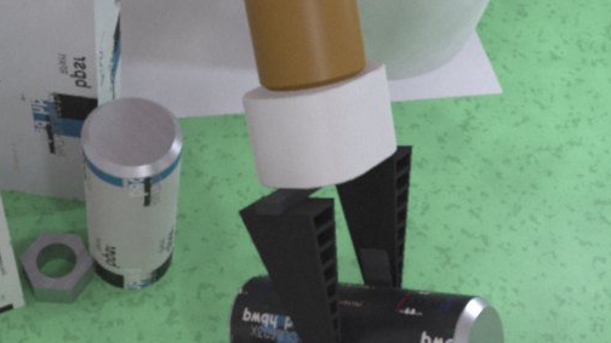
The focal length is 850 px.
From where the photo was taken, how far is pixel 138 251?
19.31 inches

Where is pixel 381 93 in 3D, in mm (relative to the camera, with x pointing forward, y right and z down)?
(395, 34, -35)

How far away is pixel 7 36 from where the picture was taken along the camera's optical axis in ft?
1.432

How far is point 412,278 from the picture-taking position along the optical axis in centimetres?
57.5

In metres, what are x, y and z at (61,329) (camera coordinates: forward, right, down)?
(0.510, -0.149, 0.096)

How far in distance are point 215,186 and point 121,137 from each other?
160 millimetres

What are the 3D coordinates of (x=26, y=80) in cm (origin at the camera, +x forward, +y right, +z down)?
(46.4, -15.5, -5.0)

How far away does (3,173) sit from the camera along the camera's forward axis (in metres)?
0.540

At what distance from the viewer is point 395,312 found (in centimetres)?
40.0

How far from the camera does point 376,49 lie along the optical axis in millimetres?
639

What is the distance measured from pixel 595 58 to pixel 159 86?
361 mm

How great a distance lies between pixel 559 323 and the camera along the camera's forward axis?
575 millimetres

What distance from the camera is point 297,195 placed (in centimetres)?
37.7

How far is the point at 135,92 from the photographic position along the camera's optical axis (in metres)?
0.622
